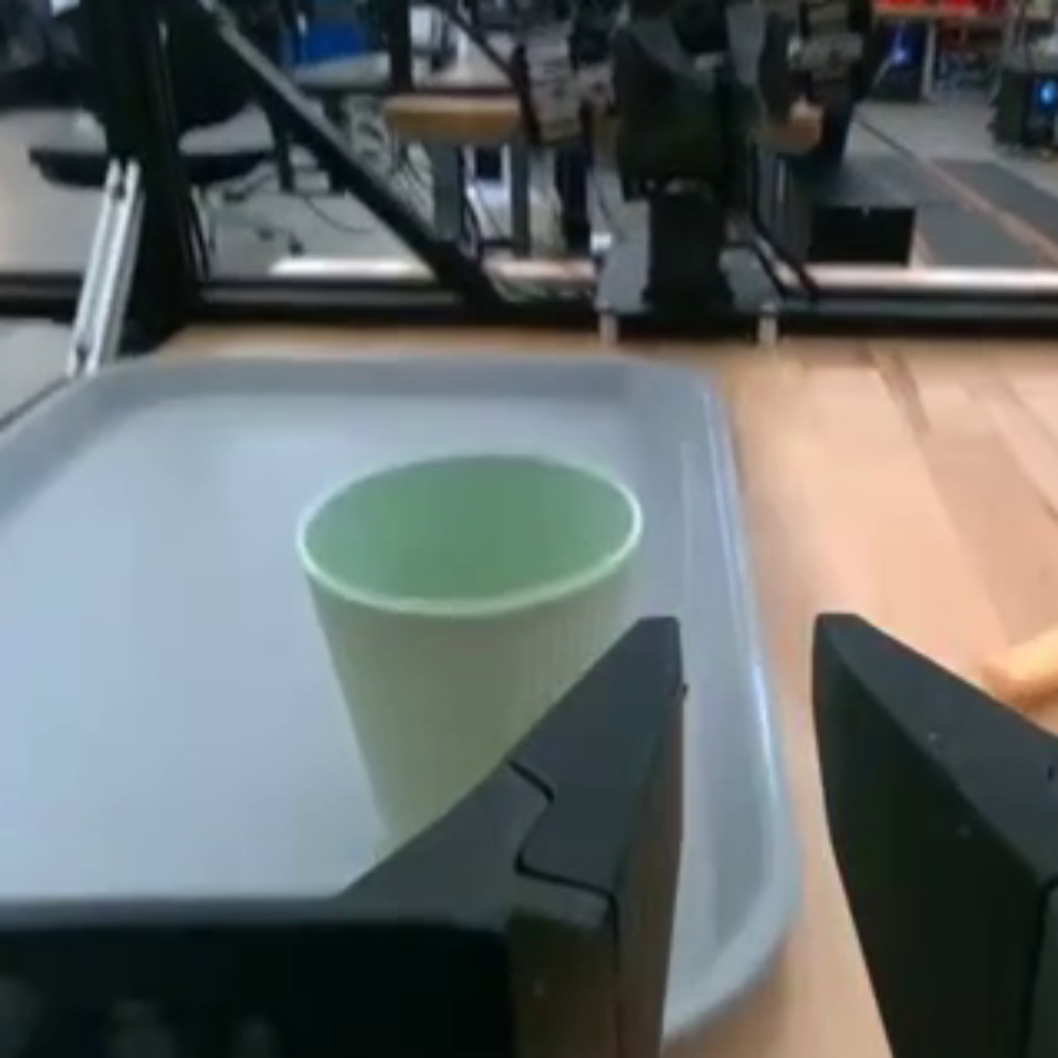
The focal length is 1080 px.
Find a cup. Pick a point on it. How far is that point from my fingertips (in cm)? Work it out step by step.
Where the fingertips would meet: pixel (767, 666), depth ≈ 10.9 cm
Cup: pixel (469, 552), depth ≈ 29.2 cm
Forward = object depth − fingertip depth = 29.2 − 10.9 = 18.3 cm
Right of the fingertips ≈ -6.3 cm
Down from the fingertips ≈ 0.0 cm
Straight-line distance = √(forward² + right² + down²) = √(18.3² + (-6.3)² + 0.0²) = 19.4 cm
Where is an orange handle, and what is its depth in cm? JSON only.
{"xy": [1043, 664], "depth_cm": 36.7}
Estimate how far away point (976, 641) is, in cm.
40.0
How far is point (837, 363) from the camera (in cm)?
68.7
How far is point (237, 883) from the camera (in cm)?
27.8
